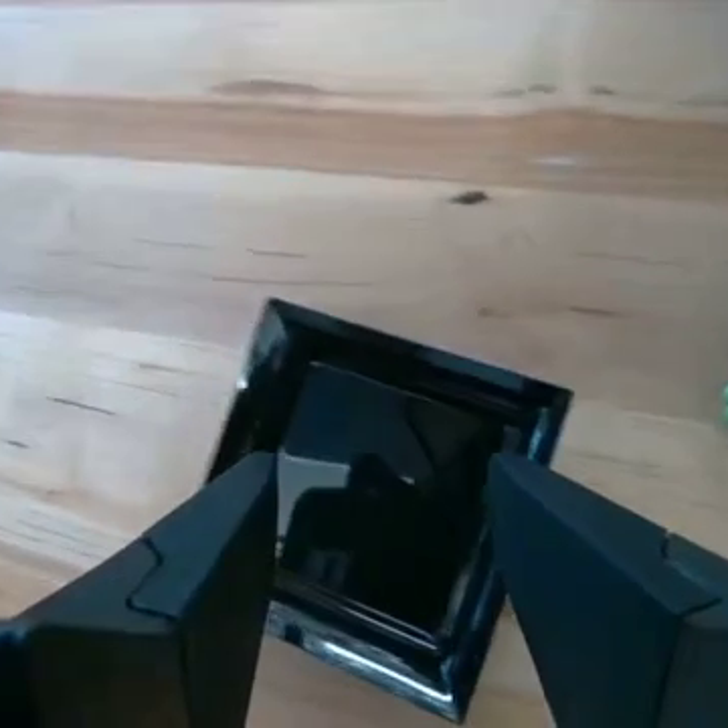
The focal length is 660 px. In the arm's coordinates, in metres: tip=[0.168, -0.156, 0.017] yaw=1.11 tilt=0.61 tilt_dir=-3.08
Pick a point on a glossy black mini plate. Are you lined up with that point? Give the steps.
Glossy black mini plate: pixel (383, 415)
Where the gripper would land, going straight down: (418, 476)
Gap right in the picture ≈ -0.007 m
Gap up in the picture ≈ 0.012 m
Picture right, in the arm's axes = (cos(yaw), sin(yaw)) = (cos(1.11), sin(1.11)) = (0.445, 0.896)
Picture up, in the arm's axes = (-sin(yaw), cos(yaw)) = (-0.896, 0.445)
Move = gap right × picture right + gap up × picture up = -0.007 × (0.445, 0.896) + 0.012 × (-0.896, 0.445) = (-0.014, -0.001) m
Goal = tip + move = (0.168, -0.156) + (-0.014, -0.001) = (0.154, -0.157) m
Distance to move = √((-0.014)² + (-0.001)²) = 0.014 m
Lined up (within 0.02 m)? 0.014 < 0.02, so yes
